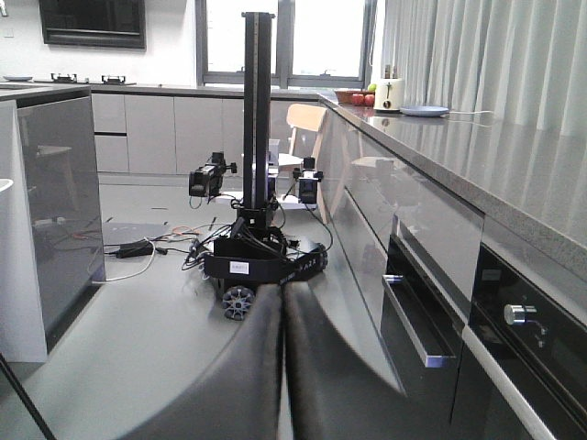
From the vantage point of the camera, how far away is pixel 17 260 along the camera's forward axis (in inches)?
59.96

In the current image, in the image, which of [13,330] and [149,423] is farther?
[13,330]

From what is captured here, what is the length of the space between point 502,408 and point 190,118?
11.794 feet

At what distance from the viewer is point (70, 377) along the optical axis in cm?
153.4

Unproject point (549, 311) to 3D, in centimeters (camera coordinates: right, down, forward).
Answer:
(38.2, 15.9, 65.2)

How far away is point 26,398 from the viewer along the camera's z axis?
1199mm

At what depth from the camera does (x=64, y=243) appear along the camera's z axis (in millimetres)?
1785

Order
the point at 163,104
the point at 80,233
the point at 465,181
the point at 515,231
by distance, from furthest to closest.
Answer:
the point at 163,104
the point at 80,233
the point at 465,181
the point at 515,231

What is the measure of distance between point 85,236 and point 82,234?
0.171ft

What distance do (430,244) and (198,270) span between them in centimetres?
148.7

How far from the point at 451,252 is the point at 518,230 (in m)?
0.28

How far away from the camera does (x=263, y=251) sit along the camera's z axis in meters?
2.02

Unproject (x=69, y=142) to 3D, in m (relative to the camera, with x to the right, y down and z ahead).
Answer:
(-0.835, -0.226, 1.794)

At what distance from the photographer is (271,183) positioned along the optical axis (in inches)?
91.16

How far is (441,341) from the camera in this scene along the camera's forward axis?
103.8cm

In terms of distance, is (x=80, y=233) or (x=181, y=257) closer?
(x=80, y=233)

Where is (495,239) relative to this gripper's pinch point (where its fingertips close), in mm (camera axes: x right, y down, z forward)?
(377, 40, 686)

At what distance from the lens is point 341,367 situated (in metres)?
0.08

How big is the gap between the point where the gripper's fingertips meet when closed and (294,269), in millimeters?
2009

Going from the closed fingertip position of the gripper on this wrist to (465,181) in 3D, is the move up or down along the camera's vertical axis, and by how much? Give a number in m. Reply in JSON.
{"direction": "up", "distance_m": 0.068}

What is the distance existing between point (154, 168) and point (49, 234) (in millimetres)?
2546

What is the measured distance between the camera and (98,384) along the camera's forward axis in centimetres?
150.5

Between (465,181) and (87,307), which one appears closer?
(465,181)

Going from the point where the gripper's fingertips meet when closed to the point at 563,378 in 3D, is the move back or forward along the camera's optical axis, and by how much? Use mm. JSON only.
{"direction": "forward", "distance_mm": 498}

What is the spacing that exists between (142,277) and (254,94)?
3.462ft

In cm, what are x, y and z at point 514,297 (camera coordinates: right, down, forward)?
(38.0, 16.0, 74.9)

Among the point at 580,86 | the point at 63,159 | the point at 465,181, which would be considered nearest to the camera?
the point at 465,181
